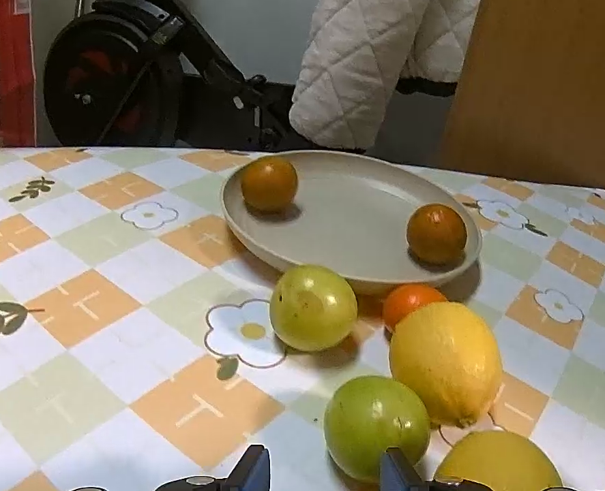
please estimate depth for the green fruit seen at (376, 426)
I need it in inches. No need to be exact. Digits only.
8
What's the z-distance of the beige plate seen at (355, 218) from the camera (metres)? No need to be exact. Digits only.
0.41
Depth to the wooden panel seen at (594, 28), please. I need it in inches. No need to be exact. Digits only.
22
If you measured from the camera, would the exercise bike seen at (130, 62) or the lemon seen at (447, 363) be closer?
lemon
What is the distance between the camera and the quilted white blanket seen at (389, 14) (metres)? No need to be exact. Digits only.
0.76
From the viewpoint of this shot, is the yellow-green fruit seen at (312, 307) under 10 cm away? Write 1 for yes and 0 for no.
0
